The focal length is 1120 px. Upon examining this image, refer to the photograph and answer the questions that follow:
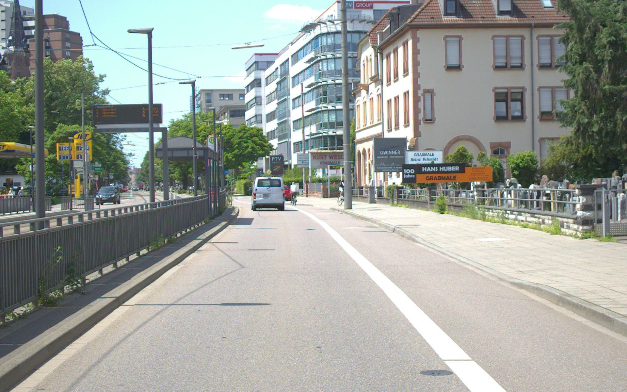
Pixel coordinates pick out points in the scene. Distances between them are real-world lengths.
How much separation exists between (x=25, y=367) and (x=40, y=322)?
2654 millimetres

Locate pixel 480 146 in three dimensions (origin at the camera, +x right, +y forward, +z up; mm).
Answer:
(10906, 72153, 2937)

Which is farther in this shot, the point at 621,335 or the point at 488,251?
the point at 488,251

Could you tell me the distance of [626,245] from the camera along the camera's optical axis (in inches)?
901

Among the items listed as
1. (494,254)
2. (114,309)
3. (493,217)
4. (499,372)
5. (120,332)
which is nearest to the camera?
(499,372)

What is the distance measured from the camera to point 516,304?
546 inches

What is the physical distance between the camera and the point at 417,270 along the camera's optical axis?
64.4 feet

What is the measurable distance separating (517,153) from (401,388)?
2584 inches

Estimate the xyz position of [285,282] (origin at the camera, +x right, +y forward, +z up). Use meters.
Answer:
(-0.40, 17.13, -1.37)

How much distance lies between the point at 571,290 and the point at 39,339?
767cm

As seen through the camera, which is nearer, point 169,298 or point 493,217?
point 169,298

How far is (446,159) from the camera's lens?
6148 cm

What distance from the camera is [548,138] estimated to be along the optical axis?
72.5m

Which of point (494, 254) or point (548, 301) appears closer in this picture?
point (548, 301)

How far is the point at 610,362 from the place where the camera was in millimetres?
9405

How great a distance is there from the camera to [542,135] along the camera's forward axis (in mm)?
72537

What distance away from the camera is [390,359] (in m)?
9.53

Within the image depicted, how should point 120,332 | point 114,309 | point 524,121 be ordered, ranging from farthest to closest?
point 524,121, point 114,309, point 120,332

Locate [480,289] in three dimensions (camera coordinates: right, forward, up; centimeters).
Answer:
(244, 1612, -139)

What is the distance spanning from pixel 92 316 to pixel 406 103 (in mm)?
67436

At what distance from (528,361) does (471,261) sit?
41.5 ft

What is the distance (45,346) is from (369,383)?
2776mm

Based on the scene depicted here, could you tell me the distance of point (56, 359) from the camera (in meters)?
9.19
